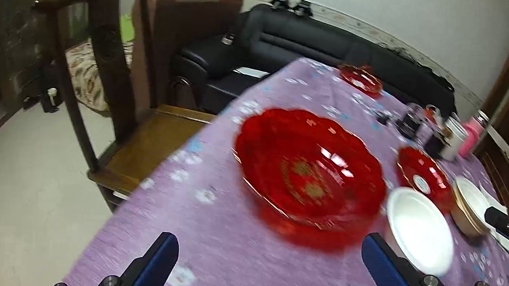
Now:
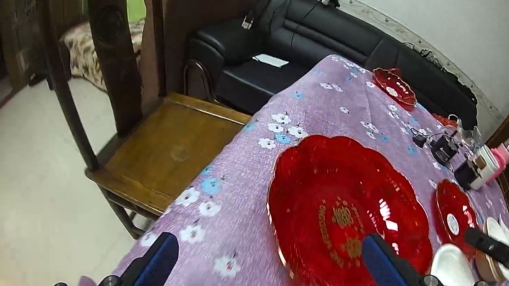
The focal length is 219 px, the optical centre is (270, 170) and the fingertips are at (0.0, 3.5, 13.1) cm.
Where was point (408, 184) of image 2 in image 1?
[360, 141]
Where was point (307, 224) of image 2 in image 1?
[270, 171]
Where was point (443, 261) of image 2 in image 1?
[405, 204]
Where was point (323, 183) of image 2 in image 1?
[284, 145]
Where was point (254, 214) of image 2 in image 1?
[227, 162]
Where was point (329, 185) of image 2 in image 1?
[289, 146]
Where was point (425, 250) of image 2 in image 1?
[378, 187]
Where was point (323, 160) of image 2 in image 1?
[282, 127]
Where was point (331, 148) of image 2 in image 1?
[289, 118]
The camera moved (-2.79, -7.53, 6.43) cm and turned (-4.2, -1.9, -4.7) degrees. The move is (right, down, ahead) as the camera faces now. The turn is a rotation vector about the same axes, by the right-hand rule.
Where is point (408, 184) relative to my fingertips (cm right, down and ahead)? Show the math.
Same point in image 1: (360, 141)
Lens distortion: too large to triangulate
Estimated depth ≈ 24.1 cm
Right of the camera ≈ 17.8 cm
Down from the camera ≈ 1.9 cm
Offset = (right, down, depth) - fingertips = (17.8, 1.9, 24.1) - (0.0, 3.5, 13.1) = (17.8, -1.6, 11.0) cm
Is that point where the fingertips would close? no
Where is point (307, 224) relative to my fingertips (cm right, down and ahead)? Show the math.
Same point in image 1: (270, 171)
Lens distortion: small
With the camera's turn undone = (270, 171) rotated by (4.2, 1.9, 4.7) degrees = (278, 155)
Disparity in y = 155 - 224 = -69 px
Pixels from centre = 155 - 170 = -15 px
Depth = (focal length · move down - pixels from centre · move ahead) / disparity = (219 · (-7.53) - (-15) · 6.43) / (-69) = (-1649.07 - (-96.45)) / (-69) = -1552.62 / (-69) = 22.5 cm
Right of the camera ≈ 3.9 cm
Down from the camera ≈ 5.7 cm
Offset = (right, down, depth) - fingertips = (3.9, 5.7, 22.5) - (0.0, 3.5, 13.1) = (3.9, 2.2, 9.4) cm
Is that point where the fingertips would close? no
